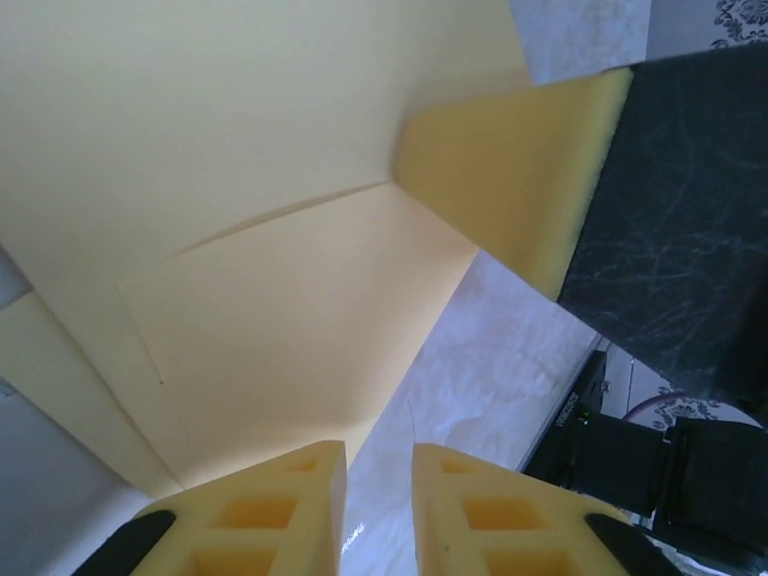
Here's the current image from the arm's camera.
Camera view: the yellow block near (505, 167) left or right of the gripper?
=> right
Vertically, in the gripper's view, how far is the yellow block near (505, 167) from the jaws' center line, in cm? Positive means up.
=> +6
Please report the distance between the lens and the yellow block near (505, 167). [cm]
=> 7
